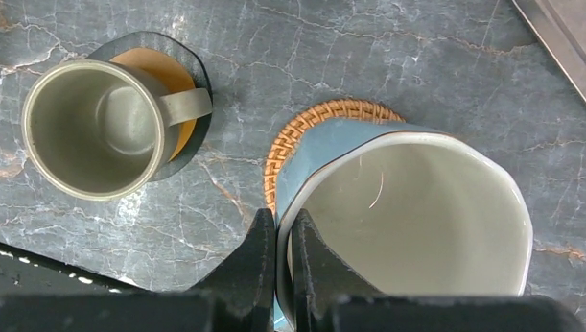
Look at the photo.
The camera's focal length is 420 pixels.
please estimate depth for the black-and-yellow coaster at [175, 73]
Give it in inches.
9.3
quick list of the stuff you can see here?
two cups, a woven coaster, a dark and yellow-orange coaster, part of a metal tray-like thing, gripper fingers
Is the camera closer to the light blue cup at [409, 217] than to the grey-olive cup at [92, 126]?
yes
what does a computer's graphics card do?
it handles the work of drawing images and video so they can be shown on a screen.
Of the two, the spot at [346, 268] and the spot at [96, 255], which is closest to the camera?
spot at [346, 268]
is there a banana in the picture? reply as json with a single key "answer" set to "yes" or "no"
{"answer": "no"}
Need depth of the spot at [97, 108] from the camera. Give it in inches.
9.2
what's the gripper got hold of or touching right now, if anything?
the rim of a light blue cup
